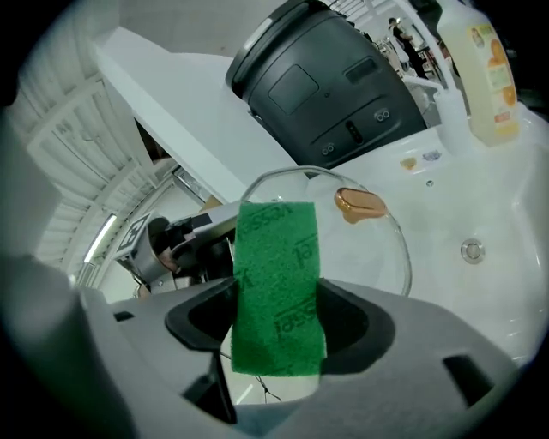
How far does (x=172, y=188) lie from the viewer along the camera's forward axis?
8.873 ft

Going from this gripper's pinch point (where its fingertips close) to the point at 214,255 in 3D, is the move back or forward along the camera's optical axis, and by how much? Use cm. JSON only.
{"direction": "forward", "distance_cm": 3.4}

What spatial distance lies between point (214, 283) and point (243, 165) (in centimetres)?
36.5

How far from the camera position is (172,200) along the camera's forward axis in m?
2.630

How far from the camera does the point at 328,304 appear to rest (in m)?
0.070

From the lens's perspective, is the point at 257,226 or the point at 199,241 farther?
the point at 199,241

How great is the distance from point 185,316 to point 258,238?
6.2cm

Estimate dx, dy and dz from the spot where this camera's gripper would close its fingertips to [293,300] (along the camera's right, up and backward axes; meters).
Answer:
(0.019, -0.006, 0.026)

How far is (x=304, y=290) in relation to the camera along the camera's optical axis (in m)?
0.082

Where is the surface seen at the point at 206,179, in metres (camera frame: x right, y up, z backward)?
(-0.282, 0.149, -0.476)

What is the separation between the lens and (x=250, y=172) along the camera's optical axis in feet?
1.259

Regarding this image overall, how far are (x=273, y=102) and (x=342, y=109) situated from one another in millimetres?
252

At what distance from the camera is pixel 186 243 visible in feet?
0.372

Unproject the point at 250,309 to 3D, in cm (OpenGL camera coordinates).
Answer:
(-1.8, -6.5, -7.9)

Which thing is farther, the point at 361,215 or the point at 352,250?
the point at 352,250

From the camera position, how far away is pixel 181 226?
0.123m

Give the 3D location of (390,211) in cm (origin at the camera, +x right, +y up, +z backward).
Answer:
(27.9, 1.2, -25.5)

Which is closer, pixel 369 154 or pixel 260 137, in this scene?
pixel 369 154

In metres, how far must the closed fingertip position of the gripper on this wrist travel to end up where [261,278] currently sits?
0.025

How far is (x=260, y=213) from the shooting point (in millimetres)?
94

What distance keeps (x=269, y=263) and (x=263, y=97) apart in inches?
22.83

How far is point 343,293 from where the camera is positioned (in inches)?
2.43

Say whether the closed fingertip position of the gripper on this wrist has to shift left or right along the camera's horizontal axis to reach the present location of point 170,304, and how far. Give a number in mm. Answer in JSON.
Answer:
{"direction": "left", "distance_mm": 43}

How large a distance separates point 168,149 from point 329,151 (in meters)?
0.747

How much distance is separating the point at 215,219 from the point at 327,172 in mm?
400

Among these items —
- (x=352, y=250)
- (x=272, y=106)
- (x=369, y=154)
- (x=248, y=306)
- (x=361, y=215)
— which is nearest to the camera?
(x=248, y=306)

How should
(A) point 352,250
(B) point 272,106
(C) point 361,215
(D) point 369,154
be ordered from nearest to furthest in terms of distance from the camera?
(C) point 361,215
(A) point 352,250
(D) point 369,154
(B) point 272,106
